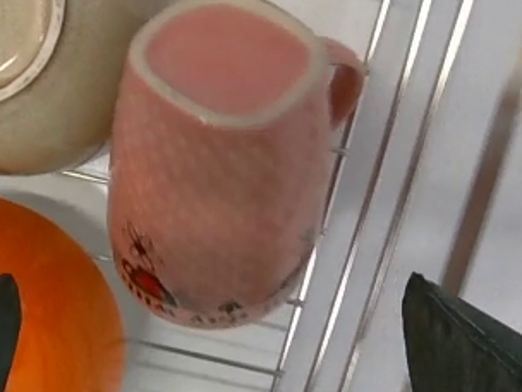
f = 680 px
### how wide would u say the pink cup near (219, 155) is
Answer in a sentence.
The span of the pink cup near (219, 155) from edge to edge is 2.4in.

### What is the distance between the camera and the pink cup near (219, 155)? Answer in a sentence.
From the viewpoint of this photo, the pink cup near (219, 155) is 6.2in away.

